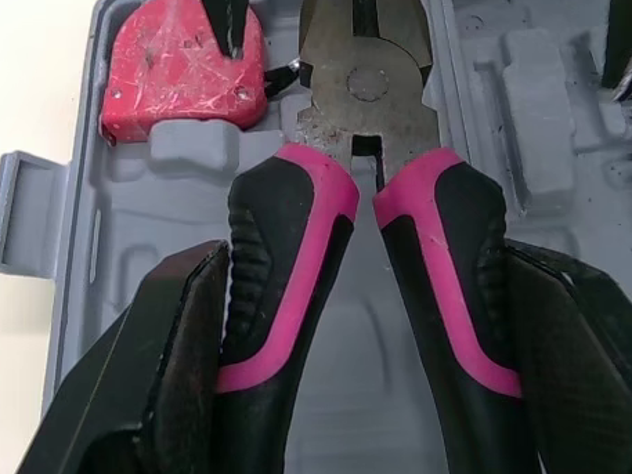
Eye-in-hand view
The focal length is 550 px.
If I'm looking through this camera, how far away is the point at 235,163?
18.9 centimetres.

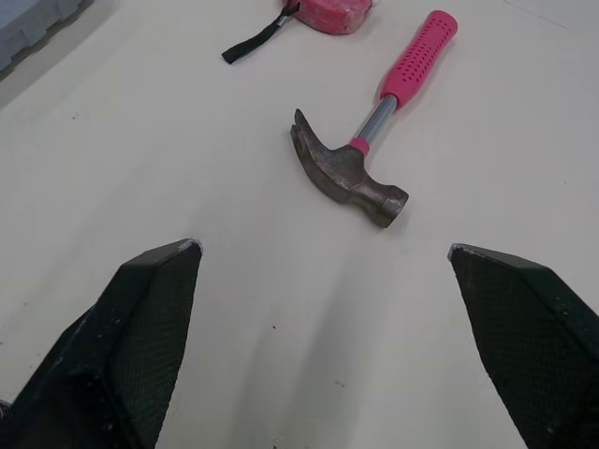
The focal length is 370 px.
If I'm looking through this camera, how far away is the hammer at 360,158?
18.8 centimetres.

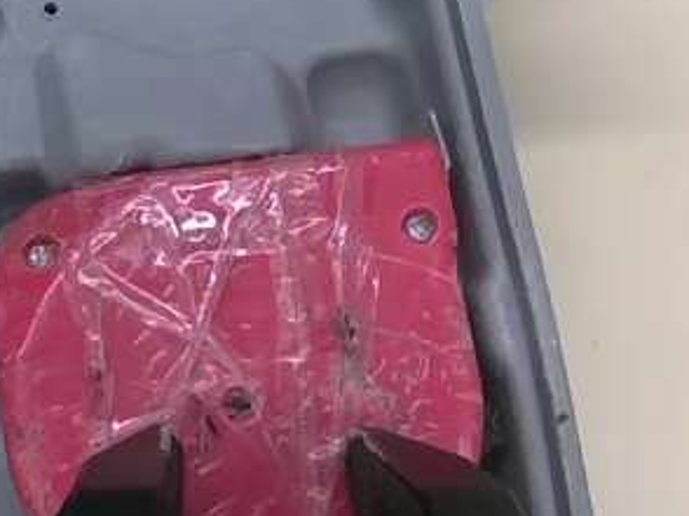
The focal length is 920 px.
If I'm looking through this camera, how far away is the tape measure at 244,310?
10.3 centimetres.

